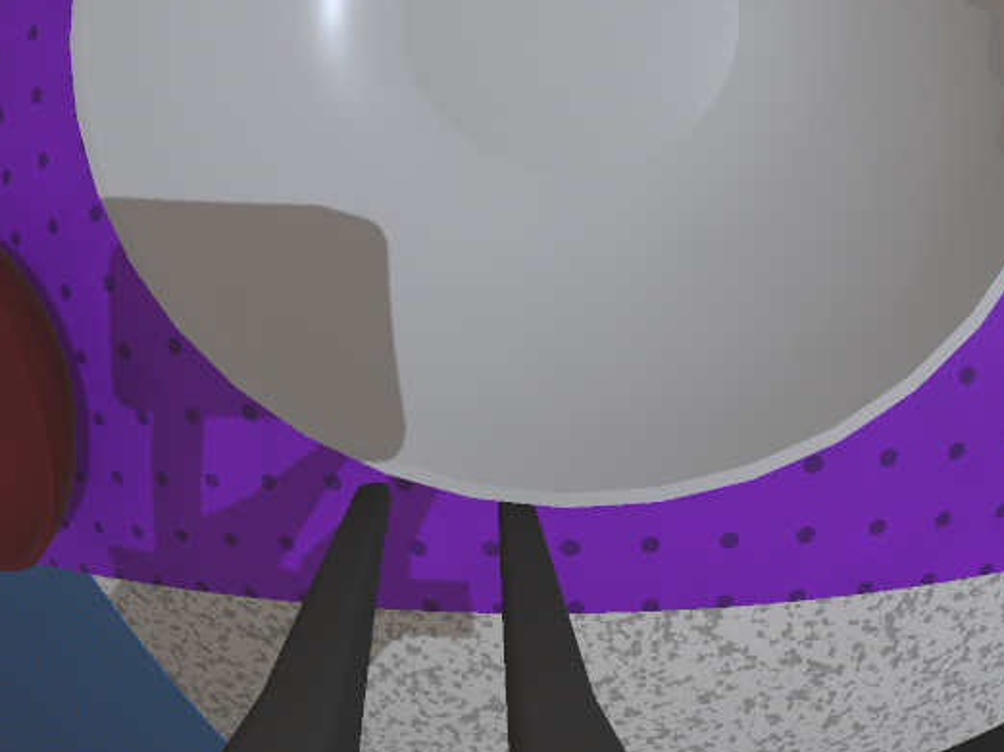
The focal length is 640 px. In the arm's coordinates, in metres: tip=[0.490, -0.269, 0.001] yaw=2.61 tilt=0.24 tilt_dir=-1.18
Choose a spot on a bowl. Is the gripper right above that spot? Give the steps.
Bowl: pixel (577, 174)
Where the gripper would land: (489, 399)
Error right in the picture: about 0.024 m
Error up in the picture: about 0.058 m
Picture right, in the arm's axes = (cos(yaw), sin(yaw)) = (cos(2.61), sin(2.61)) = (-0.862, 0.507)
Picture up, in the arm's axes = (-sin(yaw), cos(yaw)) = (-0.507, -0.862)
Move = error right * picture right + error up * picture up = 0.024 * (-0.862, 0.507) + 0.058 * (-0.507, -0.862) = (-0.050, -0.038) m
Goal = tip + move = (0.490, -0.269) + (-0.050, -0.038) = (0.440, -0.307) m
Distance to move = sqrt((-0.050)^2 + (-0.038)^2) = 0.063 m
Lined up (within 0.02 m)? 0.063 >= 0.02, so no
